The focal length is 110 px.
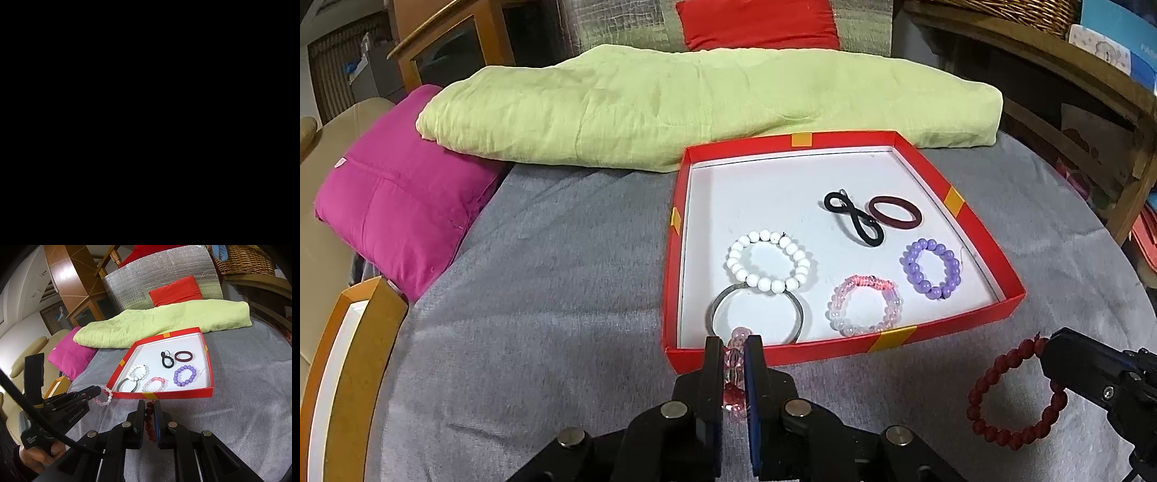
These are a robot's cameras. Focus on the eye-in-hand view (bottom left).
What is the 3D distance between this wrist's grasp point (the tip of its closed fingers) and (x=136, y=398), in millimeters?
134

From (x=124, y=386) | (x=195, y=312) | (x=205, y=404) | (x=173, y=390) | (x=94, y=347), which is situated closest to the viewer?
(x=205, y=404)

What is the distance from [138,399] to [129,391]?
3.8 cm

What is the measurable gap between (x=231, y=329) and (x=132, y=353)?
0.406m

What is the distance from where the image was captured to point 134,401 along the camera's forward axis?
257 mm

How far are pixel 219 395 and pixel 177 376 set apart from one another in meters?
0.106

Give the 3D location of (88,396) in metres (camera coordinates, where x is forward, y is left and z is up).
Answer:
(0.178, 0.108, -0.041)

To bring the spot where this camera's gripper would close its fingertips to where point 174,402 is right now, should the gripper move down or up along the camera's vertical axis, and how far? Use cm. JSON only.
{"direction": "down", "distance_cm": 2.2}

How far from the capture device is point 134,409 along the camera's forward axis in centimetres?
24.0

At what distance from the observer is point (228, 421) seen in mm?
137

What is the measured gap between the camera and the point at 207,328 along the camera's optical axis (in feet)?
1.111

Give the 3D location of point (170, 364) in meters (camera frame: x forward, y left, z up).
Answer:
(0.297, -0.060, 0.024)

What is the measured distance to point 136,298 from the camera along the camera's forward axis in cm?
87.0

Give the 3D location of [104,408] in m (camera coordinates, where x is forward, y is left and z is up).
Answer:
(0.279, 0.120, -0.096)

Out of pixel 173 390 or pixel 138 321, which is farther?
pixel 138 321

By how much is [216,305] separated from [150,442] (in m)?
0.499

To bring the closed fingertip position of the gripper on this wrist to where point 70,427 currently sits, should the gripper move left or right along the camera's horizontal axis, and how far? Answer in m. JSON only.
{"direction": "left", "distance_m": 0.096}

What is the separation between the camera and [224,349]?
10.41 inches

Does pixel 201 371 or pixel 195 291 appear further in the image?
pixel 195 291

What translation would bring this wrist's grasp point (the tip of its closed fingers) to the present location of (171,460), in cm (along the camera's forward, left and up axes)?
(0.5, -3.5, -9.9)

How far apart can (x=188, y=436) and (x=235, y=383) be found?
0.644ft

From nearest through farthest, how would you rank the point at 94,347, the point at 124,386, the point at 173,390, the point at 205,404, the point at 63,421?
the point at 63,421 < the point at 205,404 < the point at 173,390 < the point at 124,386 < the point at 94,347

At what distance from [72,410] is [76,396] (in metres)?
0.069

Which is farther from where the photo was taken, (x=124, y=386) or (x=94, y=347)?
(x=94, y=347)

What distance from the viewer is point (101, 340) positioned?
0.497 meters

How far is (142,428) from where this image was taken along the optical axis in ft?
0.251

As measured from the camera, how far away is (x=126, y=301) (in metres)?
0.903
